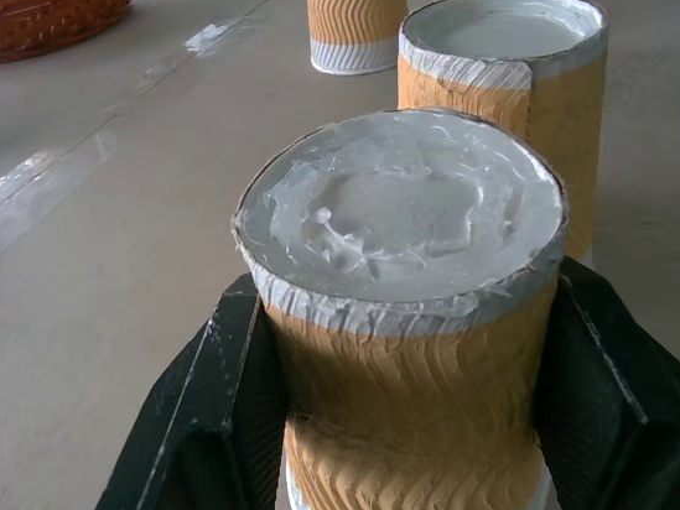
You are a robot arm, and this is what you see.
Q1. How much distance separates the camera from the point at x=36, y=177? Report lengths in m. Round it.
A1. About 0.29 m.

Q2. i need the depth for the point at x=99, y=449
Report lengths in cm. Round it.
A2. About 15 cm.

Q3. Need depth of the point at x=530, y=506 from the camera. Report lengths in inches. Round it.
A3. About 4 in.

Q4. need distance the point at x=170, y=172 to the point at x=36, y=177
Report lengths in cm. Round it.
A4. About 9 cm.

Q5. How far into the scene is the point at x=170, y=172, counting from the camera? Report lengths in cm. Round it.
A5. About 27 cm.

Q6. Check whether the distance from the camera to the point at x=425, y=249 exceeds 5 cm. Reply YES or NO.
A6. YES.

